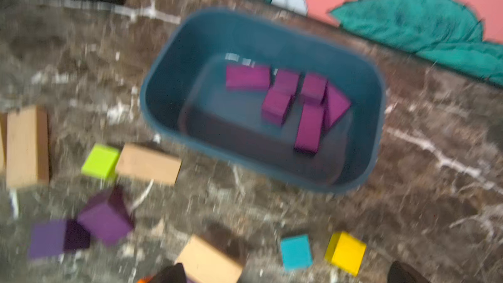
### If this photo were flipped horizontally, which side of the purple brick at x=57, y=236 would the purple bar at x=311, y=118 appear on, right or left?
Left

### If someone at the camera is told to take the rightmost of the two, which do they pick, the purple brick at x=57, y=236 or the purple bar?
The purple bar

